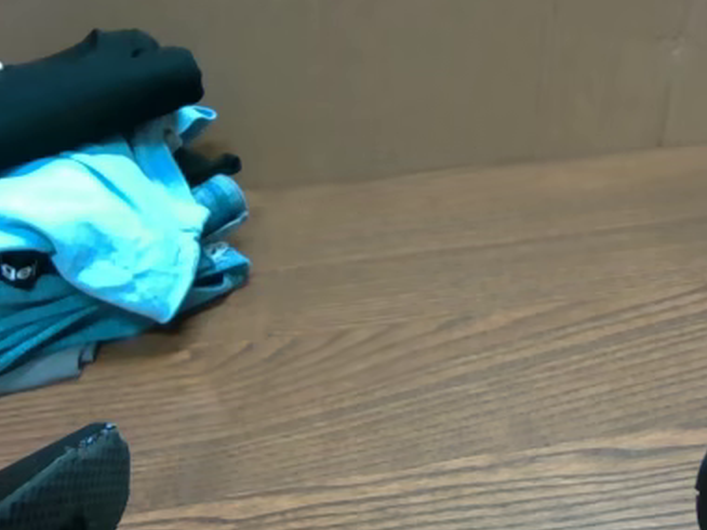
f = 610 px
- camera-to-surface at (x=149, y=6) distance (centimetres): 52.0
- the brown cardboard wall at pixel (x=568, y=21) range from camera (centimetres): 54.7
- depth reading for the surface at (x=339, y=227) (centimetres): 53.5
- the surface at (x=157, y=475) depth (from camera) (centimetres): 32.2
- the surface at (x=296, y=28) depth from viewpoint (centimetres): 53.7
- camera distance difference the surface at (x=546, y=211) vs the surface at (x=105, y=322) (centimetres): 11.4
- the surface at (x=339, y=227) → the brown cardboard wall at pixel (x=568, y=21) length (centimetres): 29.3
